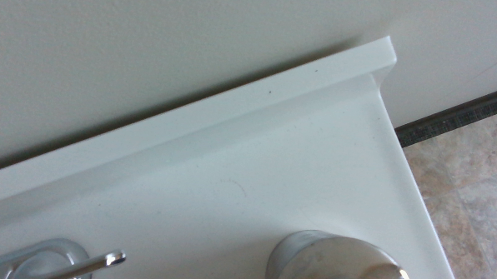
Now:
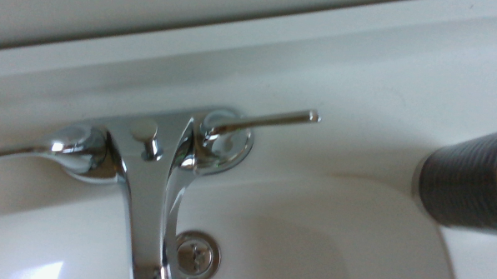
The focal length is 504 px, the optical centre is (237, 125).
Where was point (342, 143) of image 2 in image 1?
[187, 251]
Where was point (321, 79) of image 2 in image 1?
[153, 187]
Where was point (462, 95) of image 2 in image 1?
[300, 172]
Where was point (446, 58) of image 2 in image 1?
[276, 137]
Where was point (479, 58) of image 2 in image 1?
[310, 130]
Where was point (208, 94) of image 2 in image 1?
[33, 230]
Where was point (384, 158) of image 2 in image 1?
[233, 258]
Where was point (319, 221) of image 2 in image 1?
out of view
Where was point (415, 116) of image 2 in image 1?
[257, 204]
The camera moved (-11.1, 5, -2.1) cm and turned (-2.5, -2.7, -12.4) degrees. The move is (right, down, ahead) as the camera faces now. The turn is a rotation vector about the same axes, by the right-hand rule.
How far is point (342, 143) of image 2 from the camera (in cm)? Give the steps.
In image 1: (187, 251)
Lens distortion: small
Corrected for the turn = (187, 251) rotated by (2.5, 2.7, 12.4) degrees = (188, 217)
Disparity in x = 188 - 342 = -154 px
Pixels from centre = 188 - 237 = -49 px
Depth = (focal length × move right - pixels from centre × move ahead) / disparity = (504 × (-11.1) - (-49) × (-2.1)) / (-154) = (-5594.4 - 102.9) / (-154) = -5697.3 / (-154) = 37.0 cm
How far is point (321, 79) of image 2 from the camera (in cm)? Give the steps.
In image 1: (153, 187)
Lens distortion: small
Corrected for the turn = (153, 187) rotated by (2.5, 2.7, 12.4) degrees = (168, 148)
Disparity in x = 168 - 321 = -153 px
Pixels from centre = 168 - 237 = -69 px
Depth = (focal length × move right - pixels from centre × move ahead) / disparity = (504 × (-11.1) - (-69) × (-2.1)) / (-153) = (-5594.4 - 144.9) / (-153) = -5739.3 / (-153) = 37.5 cm
